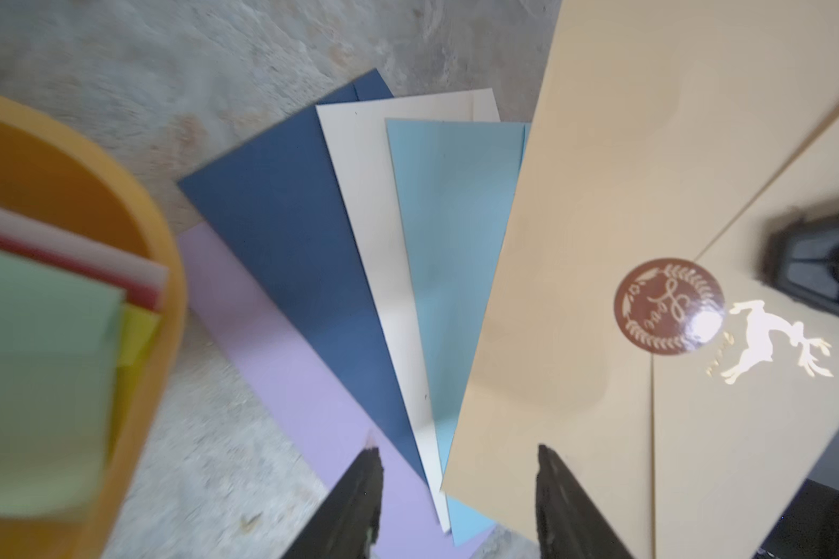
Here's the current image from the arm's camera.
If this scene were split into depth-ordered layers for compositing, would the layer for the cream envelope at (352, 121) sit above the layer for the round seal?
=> no
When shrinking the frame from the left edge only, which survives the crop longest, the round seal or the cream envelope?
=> the round seal
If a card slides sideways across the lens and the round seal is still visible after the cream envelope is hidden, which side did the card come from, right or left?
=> left
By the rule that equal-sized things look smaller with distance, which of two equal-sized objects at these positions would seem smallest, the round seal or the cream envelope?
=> the cream envelope
